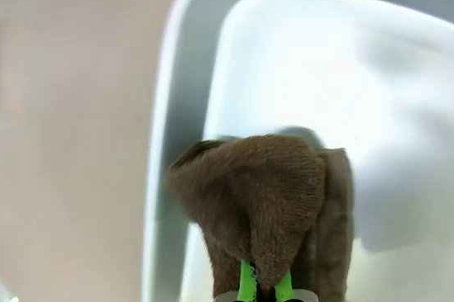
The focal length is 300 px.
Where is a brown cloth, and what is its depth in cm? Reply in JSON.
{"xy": [269, 199], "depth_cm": 12.0}
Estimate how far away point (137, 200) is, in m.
0.199
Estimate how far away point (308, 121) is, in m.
0.131
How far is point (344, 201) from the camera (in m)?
0.125
